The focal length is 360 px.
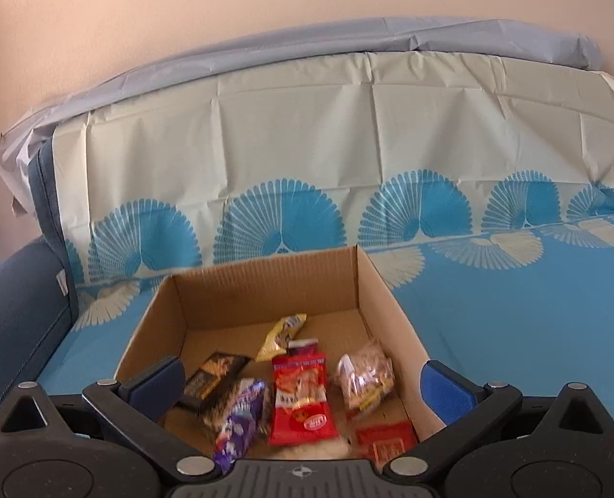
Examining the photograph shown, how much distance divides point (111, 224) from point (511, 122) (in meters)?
0.939

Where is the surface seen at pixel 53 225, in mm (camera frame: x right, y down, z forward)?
(-583, -66, 684)

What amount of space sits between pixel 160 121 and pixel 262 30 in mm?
349

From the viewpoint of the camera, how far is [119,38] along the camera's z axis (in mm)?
731

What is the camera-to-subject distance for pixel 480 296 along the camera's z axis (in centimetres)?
56.0

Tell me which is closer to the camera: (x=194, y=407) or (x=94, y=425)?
(x=94, y=425)

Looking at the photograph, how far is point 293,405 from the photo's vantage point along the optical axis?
0.332m

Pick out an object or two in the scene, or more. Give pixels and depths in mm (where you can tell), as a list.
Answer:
- open cardboard box [268, 280]: 506 mm
- purple packet [242, 424]: 292 mm
- clear bag [365, 380]
- dark cracker packet [215, 378]: 365 mm
- red packet [302, 402]: 329 mm

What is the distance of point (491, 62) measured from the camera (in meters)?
0.723

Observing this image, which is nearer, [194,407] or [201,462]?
[201,462]

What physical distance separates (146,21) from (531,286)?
3.461 feet

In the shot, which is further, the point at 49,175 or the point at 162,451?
the point at 49,175

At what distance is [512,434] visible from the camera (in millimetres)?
73

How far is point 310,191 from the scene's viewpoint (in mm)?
732

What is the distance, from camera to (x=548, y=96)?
2.423 ft

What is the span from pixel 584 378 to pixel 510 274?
28.8 cm

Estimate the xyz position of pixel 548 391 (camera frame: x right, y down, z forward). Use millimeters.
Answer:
(302, 170, 348)

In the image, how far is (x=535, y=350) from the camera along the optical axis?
41.7 cm
